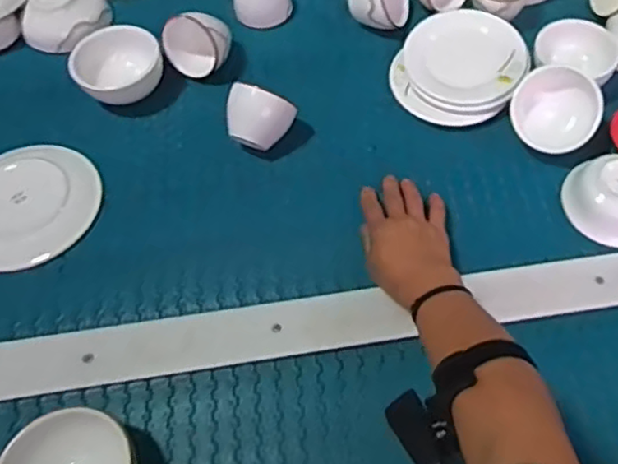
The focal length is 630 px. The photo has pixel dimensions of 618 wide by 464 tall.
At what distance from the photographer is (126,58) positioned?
2.534ft

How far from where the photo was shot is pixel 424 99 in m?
0.75

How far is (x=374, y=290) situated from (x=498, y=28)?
0.36m

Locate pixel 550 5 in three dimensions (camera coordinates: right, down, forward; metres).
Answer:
(0.326, -0.307, 0.812)

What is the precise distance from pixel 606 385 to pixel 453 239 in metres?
0.21

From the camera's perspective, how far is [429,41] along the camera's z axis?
2.478 ft

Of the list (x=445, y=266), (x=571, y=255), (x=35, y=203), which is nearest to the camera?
(x=445, y=266)

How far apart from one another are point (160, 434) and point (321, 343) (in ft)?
0.53

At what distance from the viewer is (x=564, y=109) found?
2.230ft

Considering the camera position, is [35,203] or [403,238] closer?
[403,238]

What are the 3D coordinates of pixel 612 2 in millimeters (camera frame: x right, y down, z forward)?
(393, -298, 767)

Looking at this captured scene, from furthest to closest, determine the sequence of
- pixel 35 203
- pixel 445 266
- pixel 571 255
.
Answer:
pixel 35 203 > pixel 571 255 > pixel 445 266

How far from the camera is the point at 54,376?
0.63m

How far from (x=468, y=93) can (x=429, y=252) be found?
0.26 meters

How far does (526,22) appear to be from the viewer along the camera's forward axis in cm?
79.2

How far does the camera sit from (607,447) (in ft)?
1.77

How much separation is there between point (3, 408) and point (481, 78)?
59.6cm

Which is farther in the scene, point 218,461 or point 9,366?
point 9,366

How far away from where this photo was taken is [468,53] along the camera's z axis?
739 millimetres

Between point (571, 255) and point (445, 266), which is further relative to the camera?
point (571, 255)

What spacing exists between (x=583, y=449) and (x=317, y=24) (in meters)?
0.60

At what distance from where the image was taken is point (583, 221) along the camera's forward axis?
634 mm

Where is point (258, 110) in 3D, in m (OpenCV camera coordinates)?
(-0.052, -0.132, 0.701)
